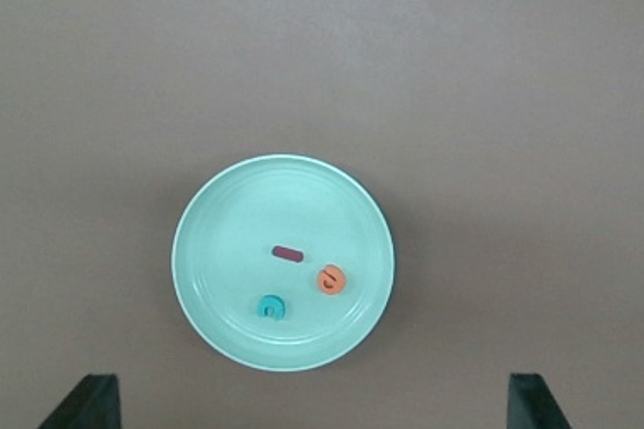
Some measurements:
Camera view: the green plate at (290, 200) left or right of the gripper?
Left

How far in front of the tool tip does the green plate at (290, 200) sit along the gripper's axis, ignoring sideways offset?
About 17.1 inches

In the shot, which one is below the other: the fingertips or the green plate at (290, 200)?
The fingertips

